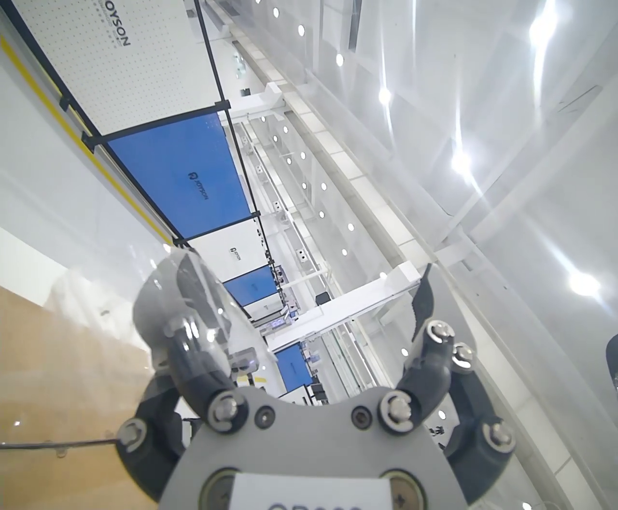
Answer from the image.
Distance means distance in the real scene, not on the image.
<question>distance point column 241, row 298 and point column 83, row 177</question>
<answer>3.4 metres</answer>
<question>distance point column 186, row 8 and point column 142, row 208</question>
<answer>1.7 metres</answer>
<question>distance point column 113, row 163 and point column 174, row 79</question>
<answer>0.9 metres</answer>
